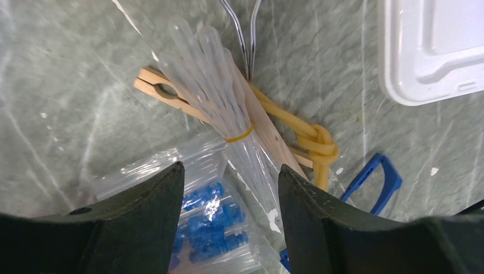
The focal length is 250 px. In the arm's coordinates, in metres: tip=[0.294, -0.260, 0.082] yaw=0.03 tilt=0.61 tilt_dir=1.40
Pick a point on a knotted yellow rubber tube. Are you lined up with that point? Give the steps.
Knotted yellow rubber tube: pixel (313, 135)
Going straight down, the gripper lands at: (225, 142)
Error right in the picture ≈ 0.075 m
Error up in the picture ≈ 0.002 m
Picture right, in the arm's axes = (cos(yaw), sin(yaw)) = (cos(0.03), sin(0.03)) = (1.000, 0.030)
Picture up, in the arm's axes = (-sin(yaw), cos(yaw)) = (-0.030, 1.000)
Move = error right * picture right + error up * picture up = 0.075 * (1.000, 0.030) + 0.002 * (-0.030, 1.000) = (0.075, 0.004) m
Target = tip + move = (0.294, -0.260) + (0.075, 0.004) = (0.369, -0.256) m
Length of the move = sqrt(0.075^2 + 0.004^2) = 0.075 m
Lined up (within 0.02 m)? 0.075 >= 0.02, so no
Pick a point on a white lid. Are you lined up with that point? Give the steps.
White lid: pixel (431, 49)
Going straight down, the gripper lands at: (225, 142)
Error right in the picture ≈ 0.167 m
Error up in the picture ≈ 0.073 m
Picture right, in the arm's axes = (cos(yaw), sin(yaw)) = (cos(0.03), sin(0.03)) = (1.000, 0.030)
Picture up, in the arm's axes = (-sin(yaw), cos(yaw)) = (-0.030, 1.000)
Move = error right * picture right + error up * picture up = 0.167 * (1.000, 0.030) + 0.073 * (-0.030, 1.000) = (0.165, 0.078) m
Target = tip + move = (0.294, -0.260) + (0.165, 0.078) = (0.459, -0.182) m
Length of the move = sqrt(0.165^2 + 0.078^2) = 0.183 m
Lined up (within 0.02 m)? 0.183 >= 0.02, so no
